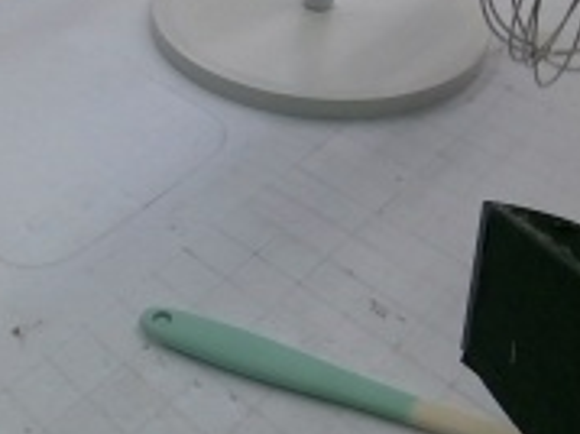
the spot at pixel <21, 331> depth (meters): 0.266
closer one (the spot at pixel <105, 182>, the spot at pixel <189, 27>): spot at pixel <105, 182>
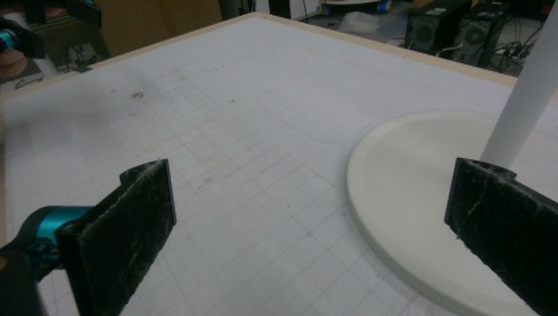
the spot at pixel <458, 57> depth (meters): 1.476
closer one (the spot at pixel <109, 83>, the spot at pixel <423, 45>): spot at pixel <109, 83>
